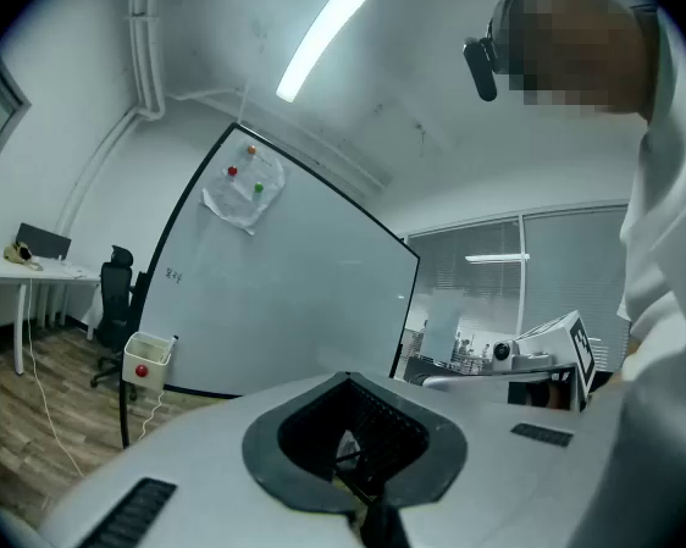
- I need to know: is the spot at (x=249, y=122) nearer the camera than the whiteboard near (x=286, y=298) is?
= No.
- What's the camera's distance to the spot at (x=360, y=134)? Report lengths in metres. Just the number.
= 2.32
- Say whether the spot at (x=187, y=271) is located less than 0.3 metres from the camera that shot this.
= No.
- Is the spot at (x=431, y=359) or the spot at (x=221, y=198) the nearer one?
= spot at (x=221, y=198)
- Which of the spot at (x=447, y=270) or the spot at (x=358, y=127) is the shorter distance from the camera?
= spot at (x=447, y=270)
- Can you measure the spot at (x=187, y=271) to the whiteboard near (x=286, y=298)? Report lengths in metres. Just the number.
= 0.33
